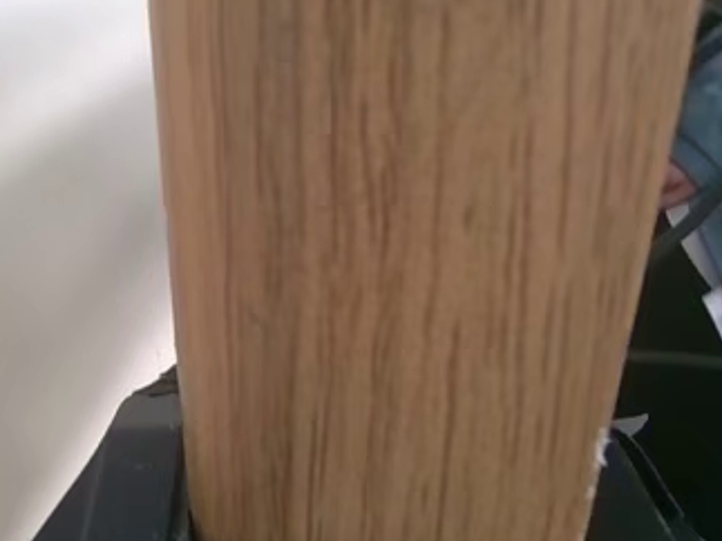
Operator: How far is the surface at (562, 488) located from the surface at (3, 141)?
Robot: 27 centimetres
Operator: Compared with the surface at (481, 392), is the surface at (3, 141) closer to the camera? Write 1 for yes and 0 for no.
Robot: 0
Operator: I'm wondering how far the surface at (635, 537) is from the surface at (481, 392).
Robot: 2 centimetres
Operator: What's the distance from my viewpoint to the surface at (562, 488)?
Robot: 7 centimetres
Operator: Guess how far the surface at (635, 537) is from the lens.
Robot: 7 centimetres
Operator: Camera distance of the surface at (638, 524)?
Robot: 7 centimetres
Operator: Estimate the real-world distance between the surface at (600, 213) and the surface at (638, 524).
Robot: 3 centimetres
